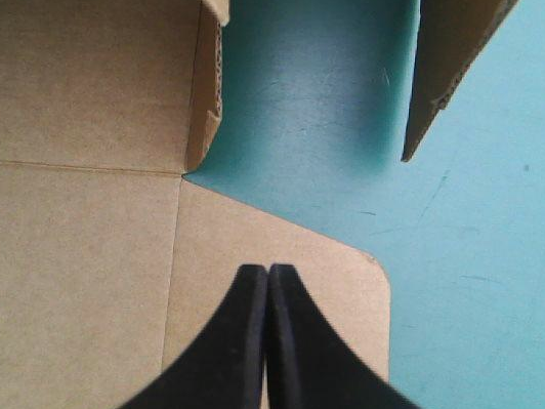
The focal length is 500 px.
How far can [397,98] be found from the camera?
0.784 feet

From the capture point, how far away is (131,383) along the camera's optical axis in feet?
0.742

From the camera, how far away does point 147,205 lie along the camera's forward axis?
0.233 meters

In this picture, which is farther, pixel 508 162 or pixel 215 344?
pixel 508 162

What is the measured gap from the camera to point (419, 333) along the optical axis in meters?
0.228

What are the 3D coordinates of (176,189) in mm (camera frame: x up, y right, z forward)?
(7, -45, 234)

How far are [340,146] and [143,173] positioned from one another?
0.093 meters

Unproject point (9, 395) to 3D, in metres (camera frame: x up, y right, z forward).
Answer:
(-0.083, -0.114, 0.226)

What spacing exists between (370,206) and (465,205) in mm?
43

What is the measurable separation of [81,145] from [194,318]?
9.6 centimetres

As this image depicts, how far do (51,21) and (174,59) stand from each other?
0.064 m

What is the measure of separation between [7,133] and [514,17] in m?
0.248

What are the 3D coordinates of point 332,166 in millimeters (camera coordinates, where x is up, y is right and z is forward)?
(18, 28, 236)

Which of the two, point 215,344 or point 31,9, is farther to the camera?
point 31,9

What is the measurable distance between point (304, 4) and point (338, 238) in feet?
0.378

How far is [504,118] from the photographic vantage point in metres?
0.237

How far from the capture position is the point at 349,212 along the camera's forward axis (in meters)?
0.234

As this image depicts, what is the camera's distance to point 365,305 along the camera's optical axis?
22.9 cm

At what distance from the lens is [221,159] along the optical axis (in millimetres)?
236

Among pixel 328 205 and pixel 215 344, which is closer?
pixel 215 344

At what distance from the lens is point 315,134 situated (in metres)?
0.238
